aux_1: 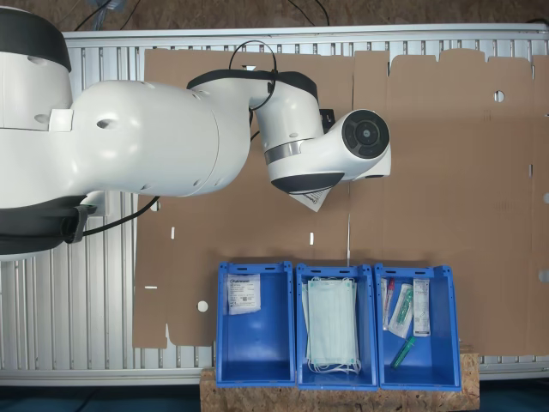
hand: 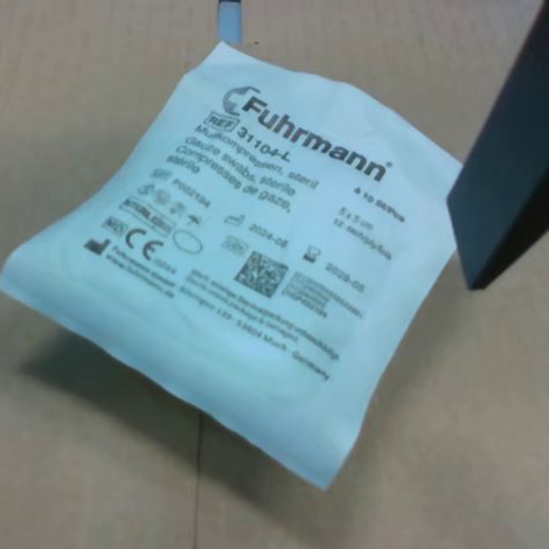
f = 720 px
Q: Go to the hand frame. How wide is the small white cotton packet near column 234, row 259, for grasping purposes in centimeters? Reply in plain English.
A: I'd say 6.9cm.
